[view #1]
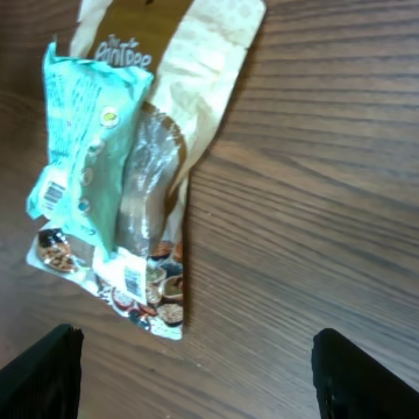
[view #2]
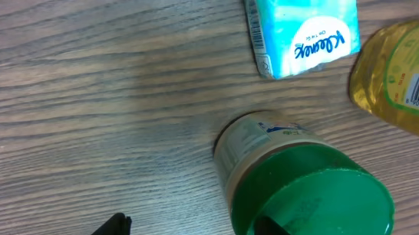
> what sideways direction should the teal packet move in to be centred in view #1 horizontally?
Right
